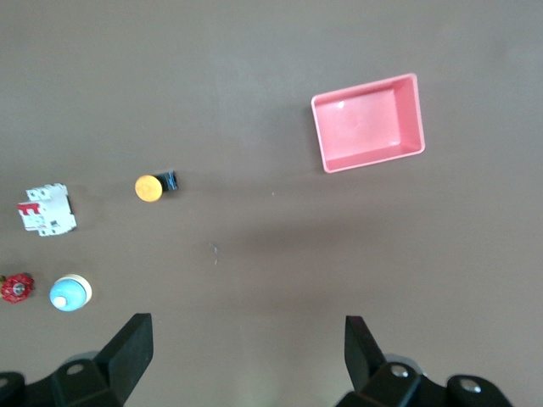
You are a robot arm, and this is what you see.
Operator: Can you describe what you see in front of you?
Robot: I see a gray surface with a pink rectangular tray, a few small colorful objects on the left, and the black fingers of my gripper at the bottom.
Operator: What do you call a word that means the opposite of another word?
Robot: It's called an antonym.
Operator: Which one is farther, camera-wise: the point at pixel (148, 186) or the point at (440, 276)?
Robot: point at (440, 276)
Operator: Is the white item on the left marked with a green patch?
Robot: No, the patch on the white item is red.
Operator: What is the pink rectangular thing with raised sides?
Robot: It's an empty tray or shallow container.
